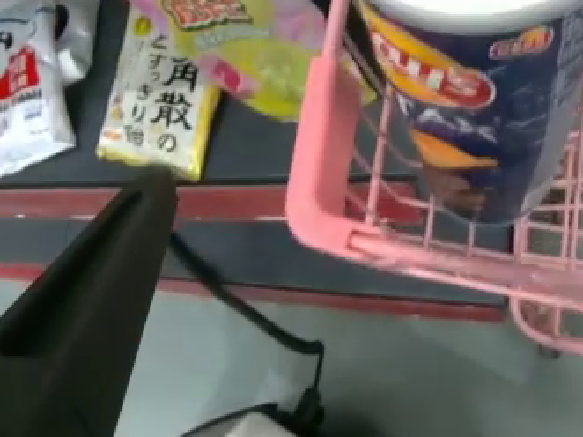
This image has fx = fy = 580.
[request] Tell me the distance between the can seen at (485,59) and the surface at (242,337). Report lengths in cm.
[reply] 96.3 cm.
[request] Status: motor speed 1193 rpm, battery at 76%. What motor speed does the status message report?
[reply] 1193 rpm
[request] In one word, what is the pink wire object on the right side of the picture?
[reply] Basket
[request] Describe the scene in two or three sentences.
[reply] A pink wire basket with a dark blue container in it sits at the upper right, near several colourful packets on a dark surface with red edges. Below is a plain greyish-green area with a black cable running across it. A large dark, blurry shape fills part of the left side.
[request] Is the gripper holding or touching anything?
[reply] The gripper doesn't appear to be holding anything.
